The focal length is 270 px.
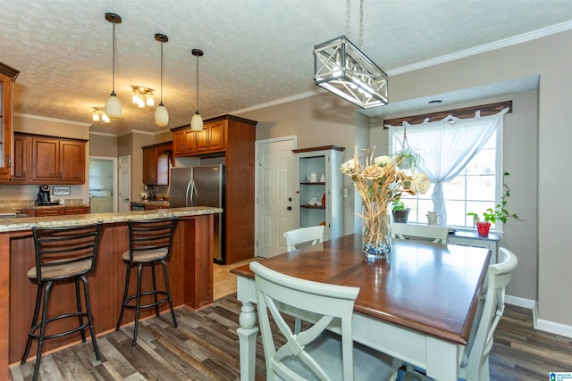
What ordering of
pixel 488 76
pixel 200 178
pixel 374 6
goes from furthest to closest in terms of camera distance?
pixel 200 178, pixel 488 76, pixel 374 6

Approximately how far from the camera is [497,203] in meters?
3.08

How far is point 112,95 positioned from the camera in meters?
2.44

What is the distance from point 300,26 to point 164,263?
96.1 inches

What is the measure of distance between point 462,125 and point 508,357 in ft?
7.96

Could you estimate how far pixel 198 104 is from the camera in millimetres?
4742

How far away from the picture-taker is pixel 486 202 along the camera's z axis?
3.17 m

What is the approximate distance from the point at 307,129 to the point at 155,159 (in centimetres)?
412

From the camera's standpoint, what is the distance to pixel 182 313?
2709 millimetres

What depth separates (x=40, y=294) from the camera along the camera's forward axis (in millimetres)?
1901

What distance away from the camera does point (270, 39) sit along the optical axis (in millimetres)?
2617

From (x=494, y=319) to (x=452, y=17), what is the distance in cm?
233

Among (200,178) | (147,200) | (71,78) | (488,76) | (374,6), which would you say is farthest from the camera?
(147,200)

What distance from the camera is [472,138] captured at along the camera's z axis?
3199 mm

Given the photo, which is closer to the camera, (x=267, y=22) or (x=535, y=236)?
(x=267, y=22)

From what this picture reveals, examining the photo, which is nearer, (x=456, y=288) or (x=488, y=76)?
(x=456, y=288)

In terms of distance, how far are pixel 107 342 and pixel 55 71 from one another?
10.6ft

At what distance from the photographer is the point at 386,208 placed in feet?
5.33

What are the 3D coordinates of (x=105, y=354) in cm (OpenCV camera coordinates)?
(-135, 123, 203)

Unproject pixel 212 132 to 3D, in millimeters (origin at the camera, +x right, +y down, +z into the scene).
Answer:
(-1257, -990, 4641)

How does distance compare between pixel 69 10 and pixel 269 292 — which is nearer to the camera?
pixel 269 292

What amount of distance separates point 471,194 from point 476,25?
183 centimetres

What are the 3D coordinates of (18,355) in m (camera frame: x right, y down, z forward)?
(-1.90, 1.17, 1.93)
